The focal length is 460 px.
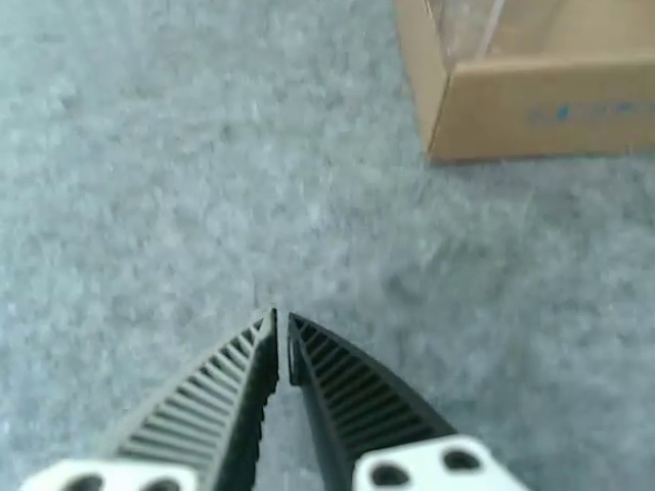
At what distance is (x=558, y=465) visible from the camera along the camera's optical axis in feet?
0.454

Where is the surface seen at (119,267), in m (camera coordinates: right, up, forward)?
(-0.076, -0.006, 0.170)

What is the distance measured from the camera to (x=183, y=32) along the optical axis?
0.216 metres

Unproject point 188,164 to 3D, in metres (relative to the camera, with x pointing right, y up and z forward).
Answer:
(-0.055, 0.035, 0.185)

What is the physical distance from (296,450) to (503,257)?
0.096 m

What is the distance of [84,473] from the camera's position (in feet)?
0.230

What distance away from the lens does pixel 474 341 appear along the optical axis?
15.3 cm

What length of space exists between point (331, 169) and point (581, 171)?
0.314ft

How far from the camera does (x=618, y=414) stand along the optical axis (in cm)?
14.3

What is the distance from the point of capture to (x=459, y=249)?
16.5 centimetres

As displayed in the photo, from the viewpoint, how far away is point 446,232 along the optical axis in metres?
0.168

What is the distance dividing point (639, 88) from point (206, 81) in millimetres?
166

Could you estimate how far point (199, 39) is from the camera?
0.213 meters

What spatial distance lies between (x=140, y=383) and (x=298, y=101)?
12.5 centimetres

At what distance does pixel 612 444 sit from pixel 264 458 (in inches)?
4.20

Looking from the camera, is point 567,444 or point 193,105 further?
point 193,105

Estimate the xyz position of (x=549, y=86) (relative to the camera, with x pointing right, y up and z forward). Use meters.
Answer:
(0.074, 0.055, 0.154)

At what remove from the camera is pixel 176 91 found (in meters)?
0.201

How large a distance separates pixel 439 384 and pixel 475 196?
0.071 meters
